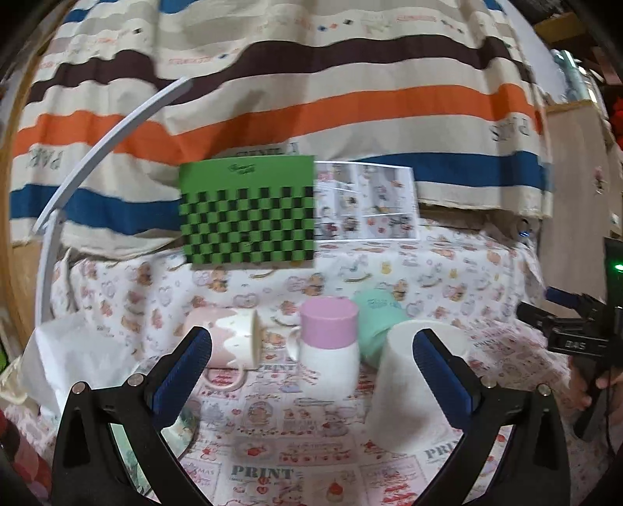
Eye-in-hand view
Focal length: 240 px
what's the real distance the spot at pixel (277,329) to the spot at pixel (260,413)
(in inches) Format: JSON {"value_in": 5.7}
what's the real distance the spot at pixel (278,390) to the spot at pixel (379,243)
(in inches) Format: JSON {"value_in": 11.0}
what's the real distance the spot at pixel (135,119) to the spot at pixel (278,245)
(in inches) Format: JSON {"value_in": 8.9}
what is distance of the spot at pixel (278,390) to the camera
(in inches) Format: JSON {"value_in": 10.2}
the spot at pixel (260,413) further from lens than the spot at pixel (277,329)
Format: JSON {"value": false}
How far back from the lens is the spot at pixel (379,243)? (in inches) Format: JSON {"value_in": 15.6}
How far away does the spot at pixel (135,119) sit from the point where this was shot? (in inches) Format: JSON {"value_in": 6.2}
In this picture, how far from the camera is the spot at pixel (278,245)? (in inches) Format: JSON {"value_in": 11.7}
